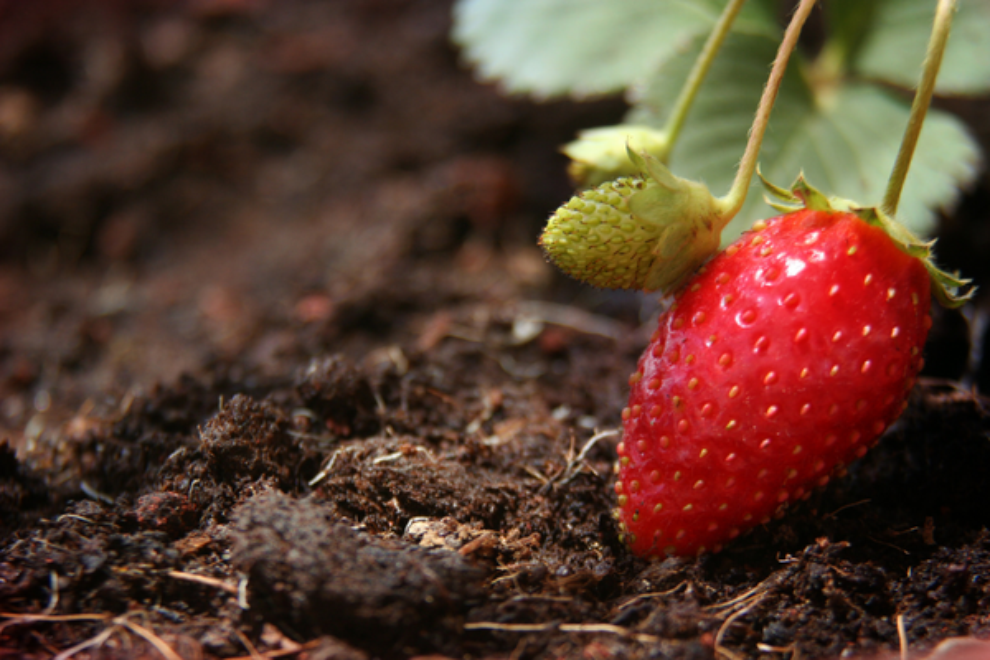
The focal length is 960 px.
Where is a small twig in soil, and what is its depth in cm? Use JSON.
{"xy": [561, 629], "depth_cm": 8.2}
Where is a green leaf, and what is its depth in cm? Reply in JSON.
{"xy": [809, 137], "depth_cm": 12.9}
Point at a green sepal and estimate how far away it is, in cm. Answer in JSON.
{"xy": [888, 225], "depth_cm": 8.9}
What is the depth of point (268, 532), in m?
0.082
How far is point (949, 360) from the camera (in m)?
0.125
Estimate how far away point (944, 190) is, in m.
0.122
